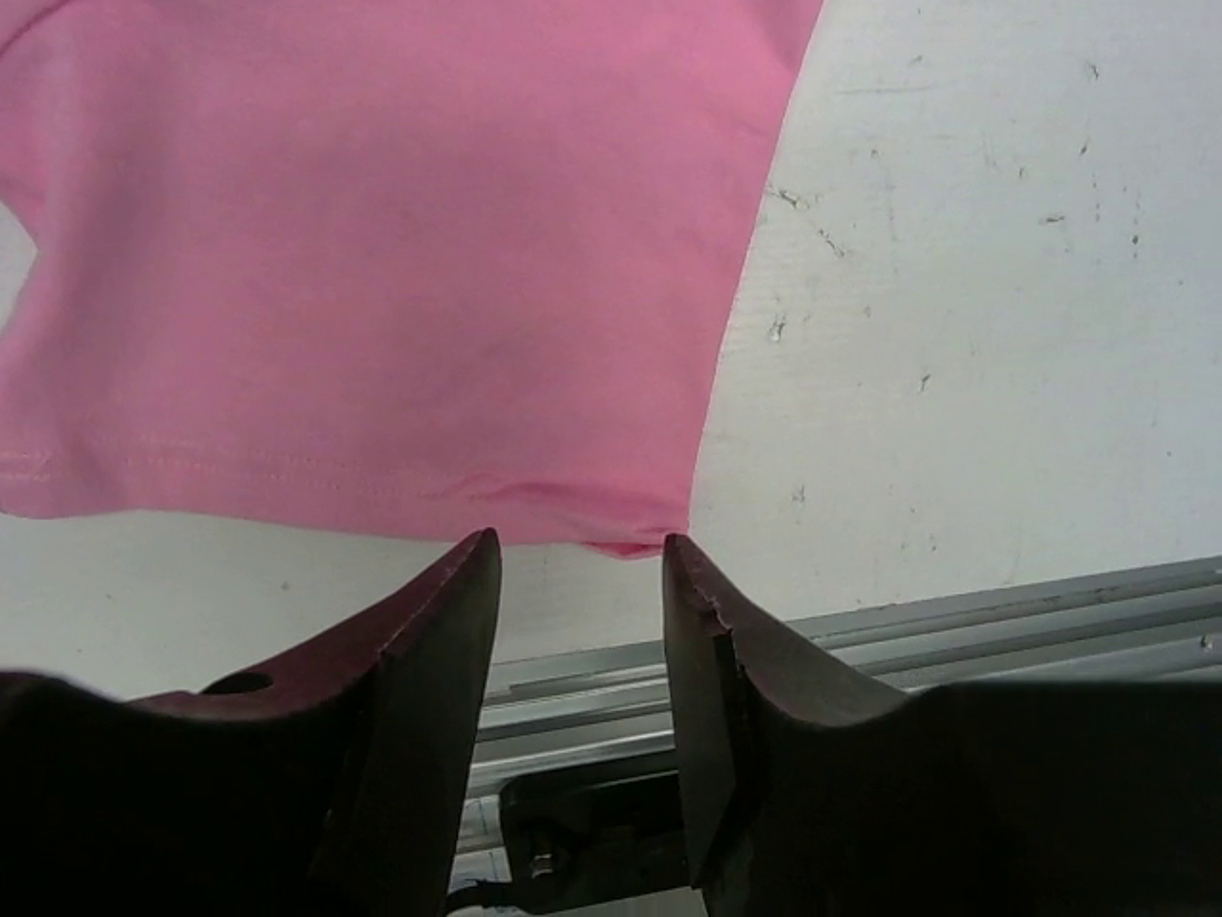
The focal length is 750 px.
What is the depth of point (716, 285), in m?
0.200
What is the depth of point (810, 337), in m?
0.211
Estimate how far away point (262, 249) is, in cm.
17.7
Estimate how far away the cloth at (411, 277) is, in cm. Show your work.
Actual size ≈ 17.1 cm
Edges: (29, 277), (737, 277)
Apparent size = 737 - 29 = 708 px
Distance from the camera = focal length × actual size / apparent size = 750 × 17.1 / 708 = 18.1 cm
